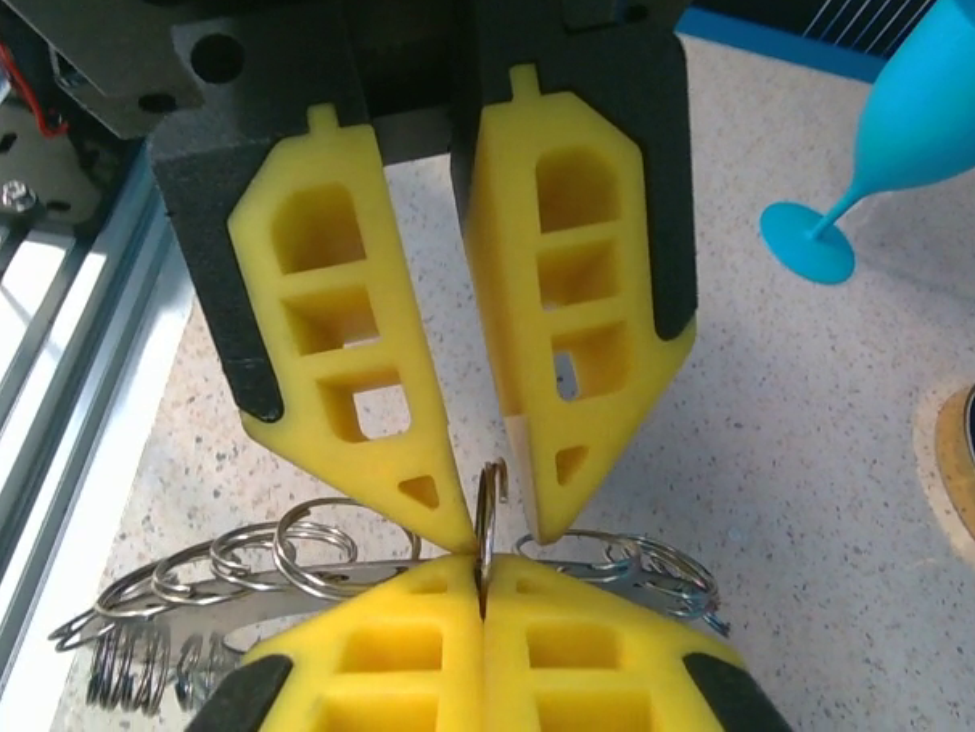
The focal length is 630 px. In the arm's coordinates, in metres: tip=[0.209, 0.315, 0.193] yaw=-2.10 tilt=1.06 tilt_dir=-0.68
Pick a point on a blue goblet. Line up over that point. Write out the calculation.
Blue goblet: at (908, 105)
Spot straight below the gripper: (361, 696)
Gap right in the picture ≈ 0.247 m
Gap up in the picture ≈ 0.269 m
Picture right, in the arm's axes = (cos(yaw), sin(yaw)) = (cos(-2.10), sin(-2.10)) = (-0.505, -0.863)
Picture up, in the arm's axes = (-sin(yaw), cos(yaw)) = (0.863, -0.505)
Move = gap right · picture right + gap up · picture up = 0.247 · (-0.505, -0.863) + 0.269 · (0.863, -0.505) = (0.107, -0.349) m
New position = tip + move = (0.209, 0.315) + (0.107, -0.349) = (0.316, -0.034) m
Distance to move = √(0.107² + (-0.349)²) = 0.365 m
Lined up before the move (within 0.02 m)? 0.365 ≥ 0.02, so no
